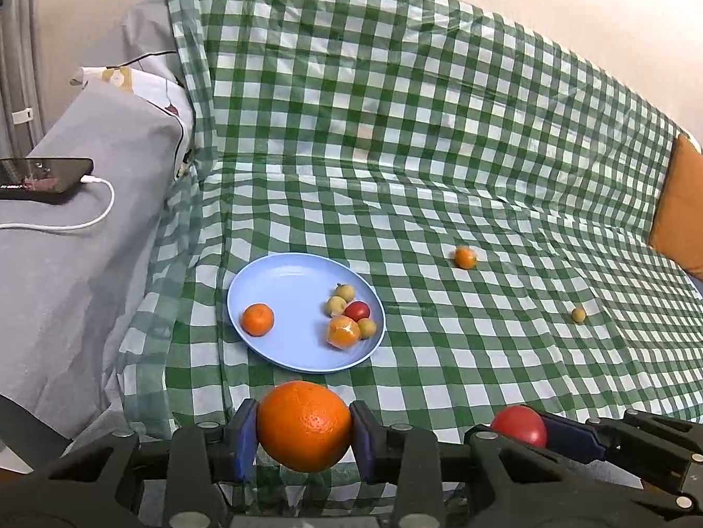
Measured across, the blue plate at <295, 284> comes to 7.7 inches.
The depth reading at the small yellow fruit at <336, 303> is 19.2 inches.
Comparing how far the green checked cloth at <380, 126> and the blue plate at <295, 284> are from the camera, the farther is the green checked cloth.
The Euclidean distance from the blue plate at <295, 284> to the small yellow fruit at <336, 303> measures 2.6 inches.
